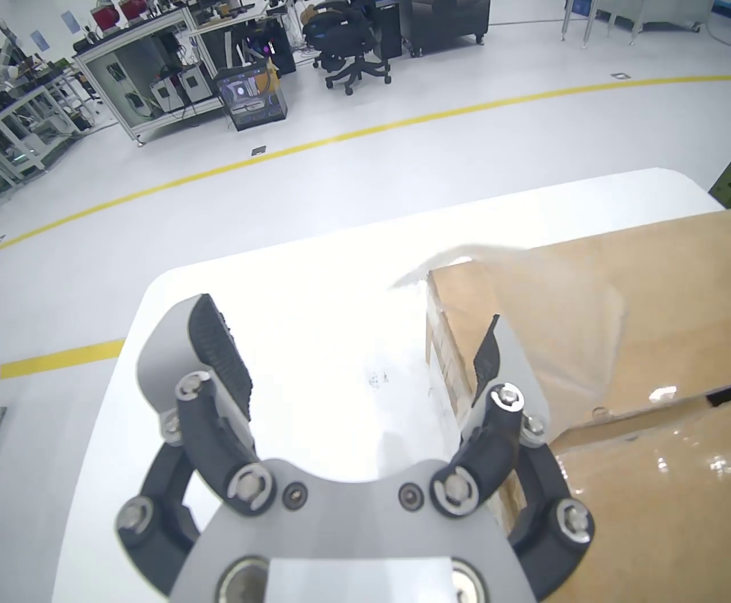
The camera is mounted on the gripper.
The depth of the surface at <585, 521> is 0.06 m.
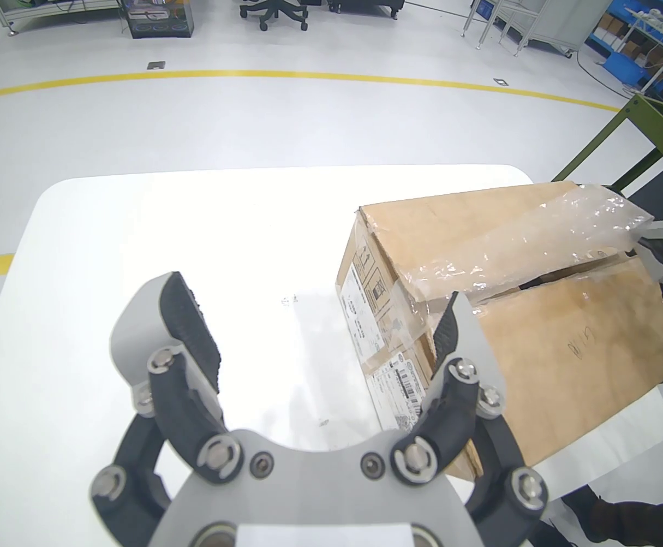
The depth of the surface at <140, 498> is 0.06 m.
